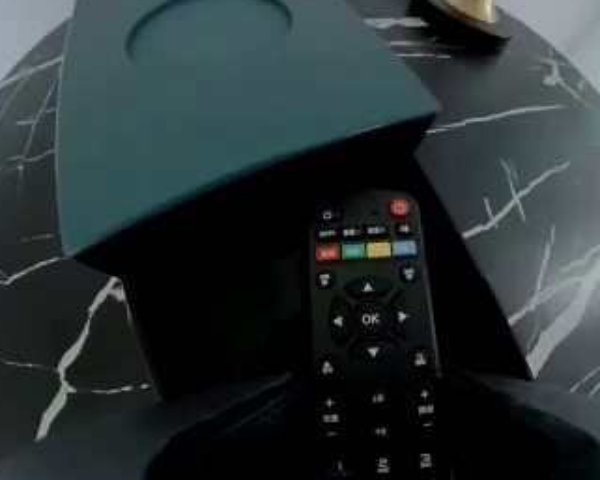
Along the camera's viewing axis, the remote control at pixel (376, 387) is 8.4 cm out.
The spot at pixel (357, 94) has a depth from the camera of 10.2 cm.
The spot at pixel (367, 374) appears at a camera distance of 8.6 cm.
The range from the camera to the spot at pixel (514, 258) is 14.8 cm.
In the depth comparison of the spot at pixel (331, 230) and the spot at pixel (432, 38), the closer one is the spot at pixel (331, 230).
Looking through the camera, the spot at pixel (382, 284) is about 9.3 cm away.
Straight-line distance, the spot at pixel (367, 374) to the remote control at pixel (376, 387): 0.5 cm.
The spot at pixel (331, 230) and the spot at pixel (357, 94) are 5.5 cm apart.
